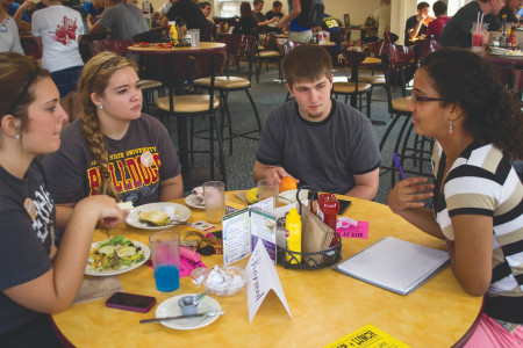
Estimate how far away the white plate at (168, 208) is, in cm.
170.4
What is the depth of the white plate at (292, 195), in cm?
181.2
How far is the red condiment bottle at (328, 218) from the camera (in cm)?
142.5
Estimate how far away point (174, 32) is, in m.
4.293
